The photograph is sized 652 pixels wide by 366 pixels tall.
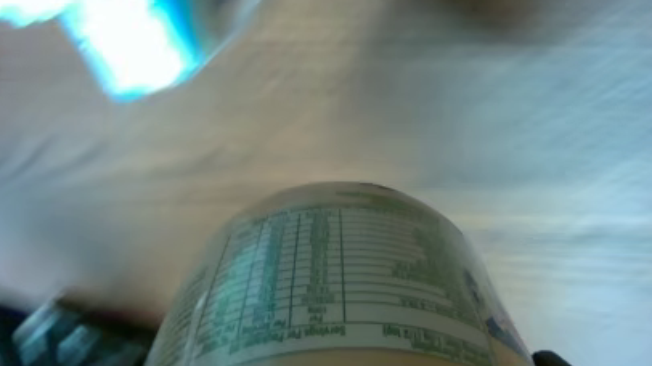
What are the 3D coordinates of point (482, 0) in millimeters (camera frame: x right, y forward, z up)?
(38, 125, 44)

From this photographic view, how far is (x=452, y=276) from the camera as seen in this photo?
0.083m

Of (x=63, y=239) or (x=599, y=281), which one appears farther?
(x=63, y=239)

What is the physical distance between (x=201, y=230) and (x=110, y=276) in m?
0.161

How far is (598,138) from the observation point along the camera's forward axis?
0.448 ft

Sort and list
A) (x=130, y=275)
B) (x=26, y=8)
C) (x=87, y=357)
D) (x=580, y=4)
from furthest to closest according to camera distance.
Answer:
(x=87, y=357)
(x=130, y=275)
(x=26, y=8)
(x=580, y=4)

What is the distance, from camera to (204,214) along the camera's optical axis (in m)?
0.262

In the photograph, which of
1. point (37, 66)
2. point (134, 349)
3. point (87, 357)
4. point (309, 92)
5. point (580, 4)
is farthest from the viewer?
point (87, 357)

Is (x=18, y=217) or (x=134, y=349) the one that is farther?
(x=134, y=349)

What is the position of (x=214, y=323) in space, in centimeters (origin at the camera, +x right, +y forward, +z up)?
(-1.6, 7.6, -2.0)

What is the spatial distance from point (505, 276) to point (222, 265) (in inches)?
5.37

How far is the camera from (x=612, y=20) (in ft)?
0.375

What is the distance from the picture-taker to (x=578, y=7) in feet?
0.379

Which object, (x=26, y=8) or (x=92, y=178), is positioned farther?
(x=92, y=178)

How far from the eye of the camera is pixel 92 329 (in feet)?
1.532

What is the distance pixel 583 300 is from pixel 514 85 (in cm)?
9.5

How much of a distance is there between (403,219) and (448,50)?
0.064m

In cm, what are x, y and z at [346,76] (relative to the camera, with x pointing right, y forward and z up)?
(0.6, 16.0, 3.3)

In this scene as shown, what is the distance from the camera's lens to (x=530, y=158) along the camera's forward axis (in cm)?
15.1

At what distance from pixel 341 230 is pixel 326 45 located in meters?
0.084

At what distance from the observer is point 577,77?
0.127 m

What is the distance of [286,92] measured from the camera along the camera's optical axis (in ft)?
0.580

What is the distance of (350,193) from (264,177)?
12.1cm
